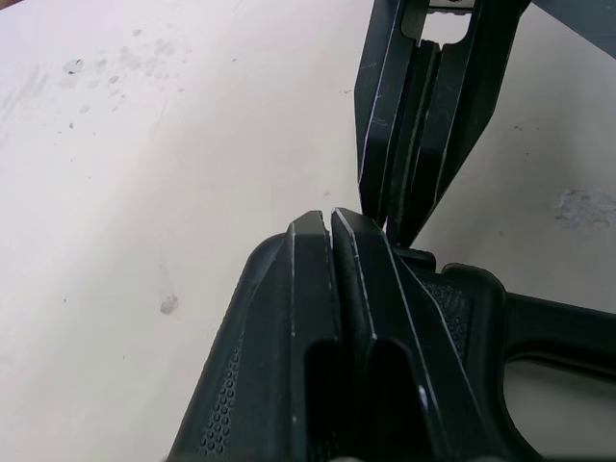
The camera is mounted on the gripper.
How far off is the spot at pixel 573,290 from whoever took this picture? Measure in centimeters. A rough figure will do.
From the lens, the spot at pixel 573,290 is about 12 cm away.
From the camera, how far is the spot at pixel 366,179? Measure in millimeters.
The distance between the lens and the spot at pixel 366,179 is 103 mm.
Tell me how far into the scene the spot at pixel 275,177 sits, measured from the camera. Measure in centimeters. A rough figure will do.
The distance between the lens and the spot at pixel 275,177 is 18 cm.
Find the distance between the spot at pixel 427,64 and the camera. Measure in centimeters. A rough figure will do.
The spot at pixel 427,64 lies at roughly 10 cm from the camera.
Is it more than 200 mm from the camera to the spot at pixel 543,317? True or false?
False.
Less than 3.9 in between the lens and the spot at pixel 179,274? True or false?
False.
